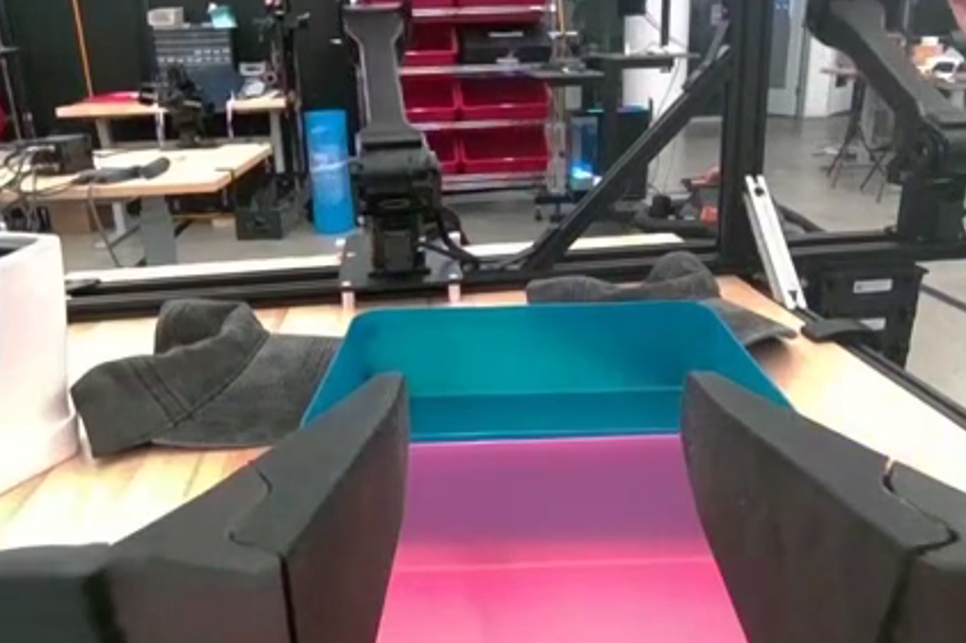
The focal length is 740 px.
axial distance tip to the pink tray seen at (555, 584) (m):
0.19
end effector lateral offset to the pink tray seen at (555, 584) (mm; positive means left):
-24
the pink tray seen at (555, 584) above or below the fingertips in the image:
below
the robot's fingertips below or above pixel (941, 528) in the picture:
above
